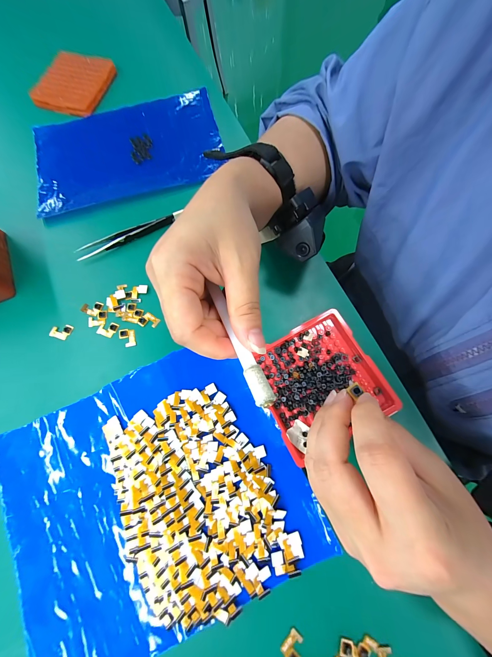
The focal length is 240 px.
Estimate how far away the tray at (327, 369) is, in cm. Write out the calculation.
Opposite edges: (327, 310), (389, 415)
True size ≈ 10.7 cm
Apparent size = sqrt((389 - 327)^2 + (415 - 310)^2) = 122 px
Depth = focal length * true size / apparent size = 240 * 10.7 / 122 = 21.0 cm
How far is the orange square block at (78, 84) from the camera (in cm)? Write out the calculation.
Opposite edges: (31, 89), (108, 88)
True size ≈ 10.1 cm
Apparent size = sqrt((108 - 31)^2 + (89 - 88)^2) = 77 px
Depth = focal length * true size / apparent size = 240 * 10.1 / 77 = 31.5 cm
